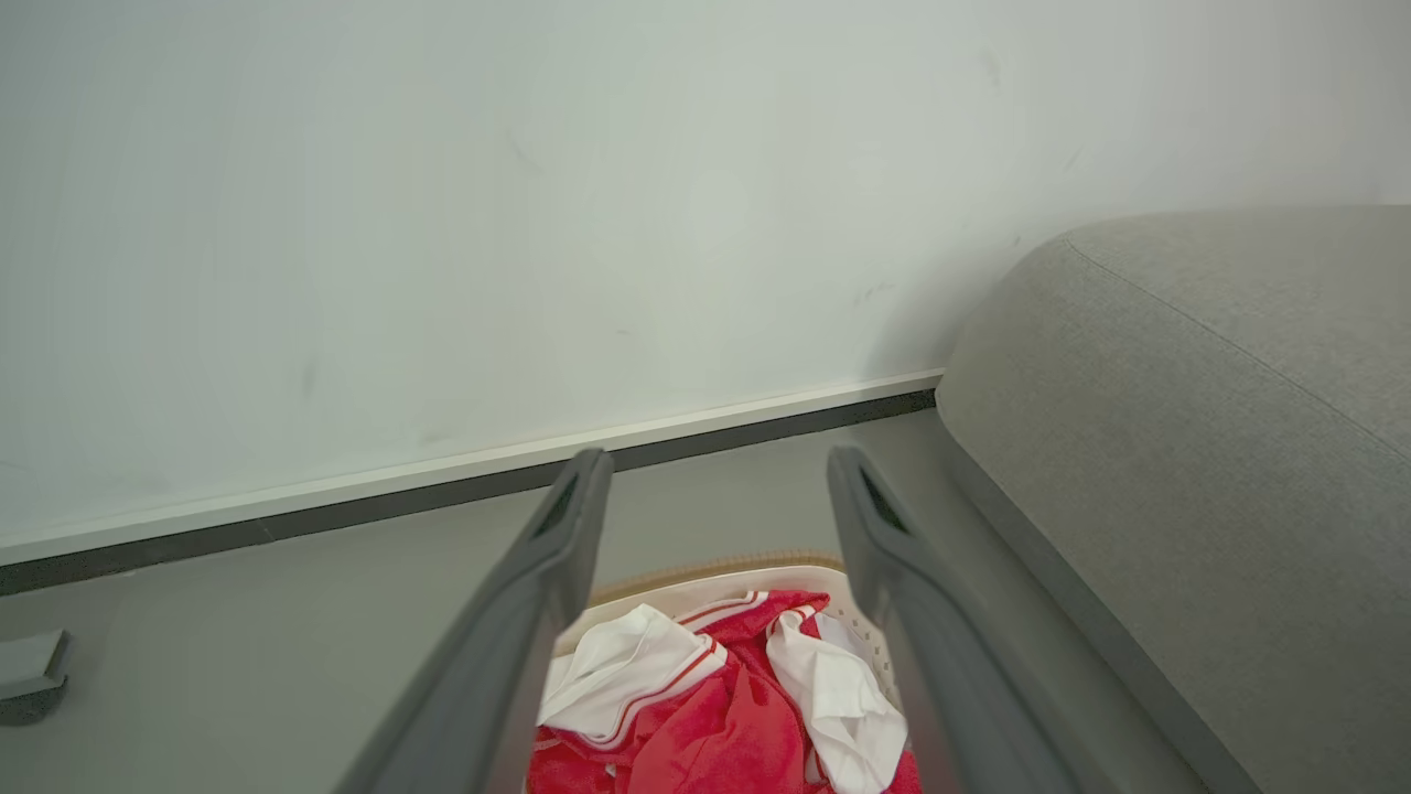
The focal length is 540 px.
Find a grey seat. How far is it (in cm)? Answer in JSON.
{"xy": [1173, 395], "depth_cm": 38.6}
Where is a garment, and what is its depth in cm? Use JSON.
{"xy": [674, 715], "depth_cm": 33.6}
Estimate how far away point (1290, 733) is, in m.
0.330
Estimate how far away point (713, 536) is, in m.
0.610
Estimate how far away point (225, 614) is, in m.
0.494
